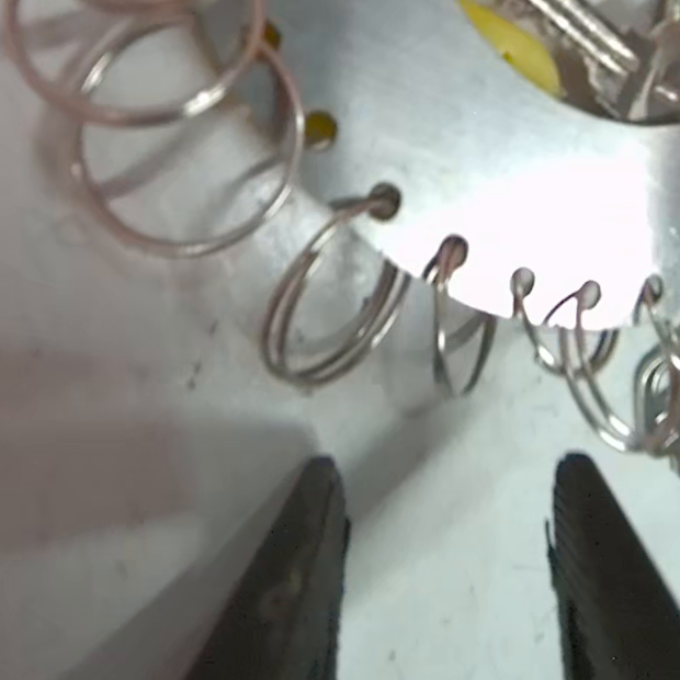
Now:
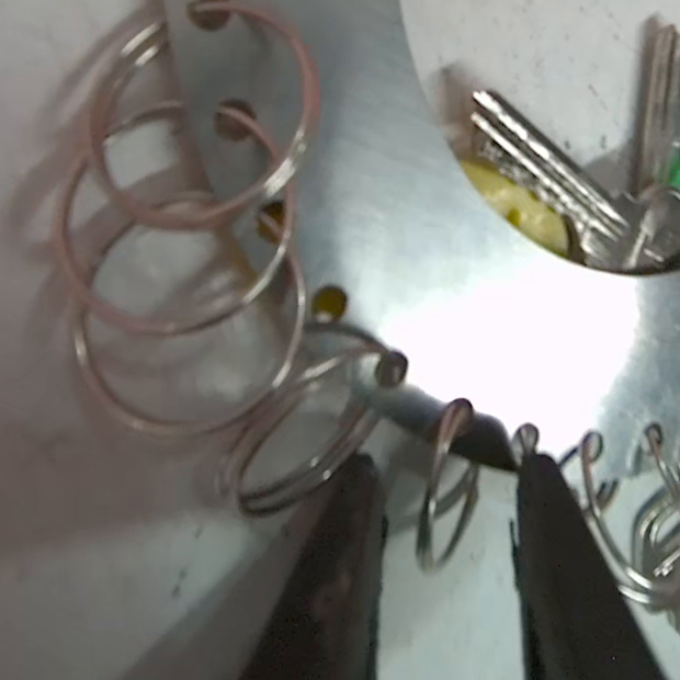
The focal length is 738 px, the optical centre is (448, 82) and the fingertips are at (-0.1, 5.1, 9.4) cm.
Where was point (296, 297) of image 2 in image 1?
[295, 123]
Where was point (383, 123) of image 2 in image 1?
out of view
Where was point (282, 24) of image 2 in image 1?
out of view
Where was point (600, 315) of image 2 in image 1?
[601, 163]
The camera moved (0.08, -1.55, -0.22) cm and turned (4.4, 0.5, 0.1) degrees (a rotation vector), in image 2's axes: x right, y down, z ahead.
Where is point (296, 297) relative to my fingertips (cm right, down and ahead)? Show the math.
Match in image 1: (295, 123)
Lens distortion: small, but non-square pixels can throw off triangulation
Depth ≈ 8.9 cm
Right of the camera ≈ -1.8 cm
Down from the camera ≈ 2.4 cm
From the fingertips = (right, down, depth) - fingertips = (-1.8, 2.4, 8.9) - (-0.1, 5.1, 9.4) = (-1.7, -2.7, -0.5) cm
Would closing now pinch that exact spot? no
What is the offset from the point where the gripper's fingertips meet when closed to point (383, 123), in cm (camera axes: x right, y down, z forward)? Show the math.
Match in image 1: out of view, so can't triangulate
Depth ≈ 9.3 cm
Right of the camera = (x - centre x) · depth / focal length = (383 - 448) · 9.3 / 738 = -0.8 cm
Down from the camera = (y - centre y) · depth / focal length = (123 - 82) · 9.3 / 738 = 0.5 cm
From the fingertips = (right, down, depth) - fingertips = (-0.8, 0.5, 9.3) - (-0.1, 5.1, 9.4) = (-0.7, -4.6, -0.1) cm
Would closing now pinch that exact spot? no
